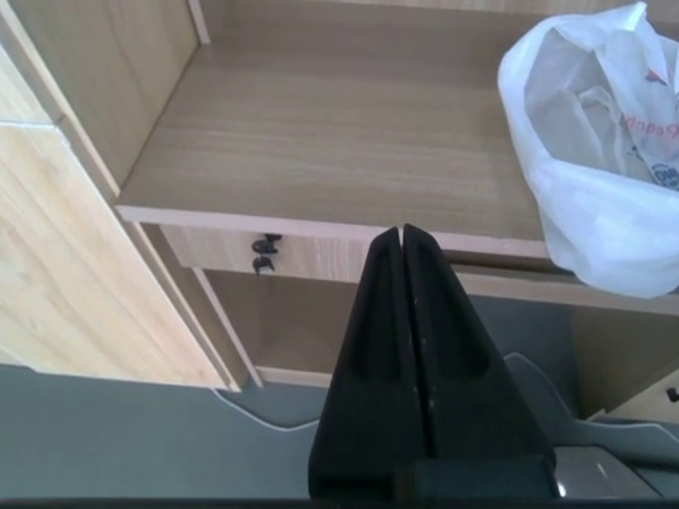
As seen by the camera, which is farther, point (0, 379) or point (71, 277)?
point (0, 379)

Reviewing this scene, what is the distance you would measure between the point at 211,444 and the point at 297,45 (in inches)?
34.11

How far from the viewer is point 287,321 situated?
111.9cm

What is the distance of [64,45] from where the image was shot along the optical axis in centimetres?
45.9

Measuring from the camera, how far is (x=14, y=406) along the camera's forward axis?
45.75 inches

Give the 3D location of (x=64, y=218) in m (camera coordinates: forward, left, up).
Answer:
(0.594, 0.337, 0.044)

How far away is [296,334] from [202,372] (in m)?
0.22

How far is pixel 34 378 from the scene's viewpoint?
1.20 metres

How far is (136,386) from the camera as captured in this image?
1181 mm

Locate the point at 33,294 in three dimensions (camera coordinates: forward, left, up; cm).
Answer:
(77.7, 49.1, -6.5)

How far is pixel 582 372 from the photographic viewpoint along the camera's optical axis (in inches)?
43.49

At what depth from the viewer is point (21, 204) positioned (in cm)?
57.9

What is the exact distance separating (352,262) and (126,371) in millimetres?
682

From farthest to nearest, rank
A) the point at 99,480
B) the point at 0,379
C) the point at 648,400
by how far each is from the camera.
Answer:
the point at 0,379, the point at 99,480, the point at 648,400

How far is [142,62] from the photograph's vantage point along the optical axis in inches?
23.32

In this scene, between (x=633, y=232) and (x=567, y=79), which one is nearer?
(x=633, y=232)

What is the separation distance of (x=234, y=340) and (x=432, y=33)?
25.52 inches

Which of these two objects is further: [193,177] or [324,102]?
[324,102]

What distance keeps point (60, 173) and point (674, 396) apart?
101.0cm

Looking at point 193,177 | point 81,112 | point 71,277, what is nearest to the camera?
point 81,112

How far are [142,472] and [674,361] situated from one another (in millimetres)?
1083

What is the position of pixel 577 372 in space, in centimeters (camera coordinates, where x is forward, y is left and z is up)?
(112.2, -57.7, -28.6)

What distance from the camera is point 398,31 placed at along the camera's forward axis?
2.486 ft
